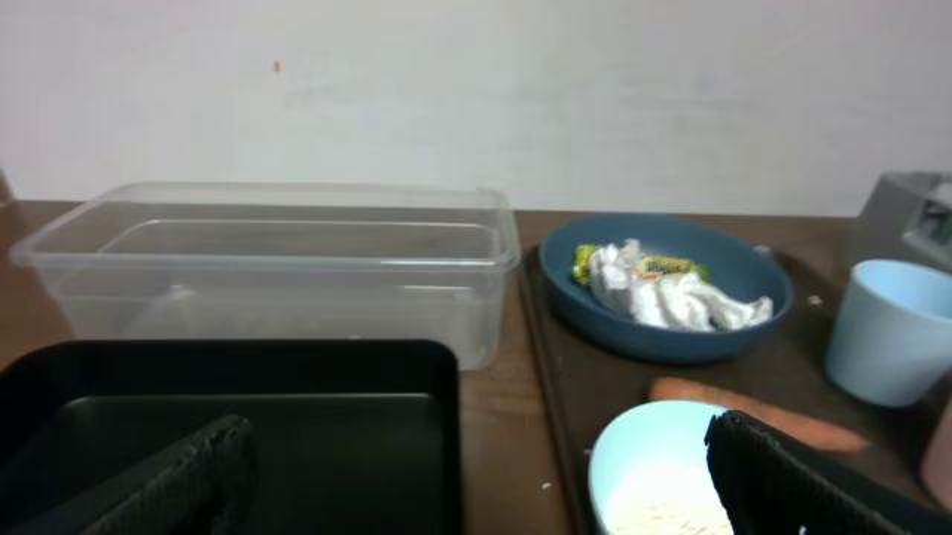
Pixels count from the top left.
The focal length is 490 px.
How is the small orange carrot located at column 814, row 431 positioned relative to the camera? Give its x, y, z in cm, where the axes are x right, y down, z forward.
(20.6, 10.0, 29.5)
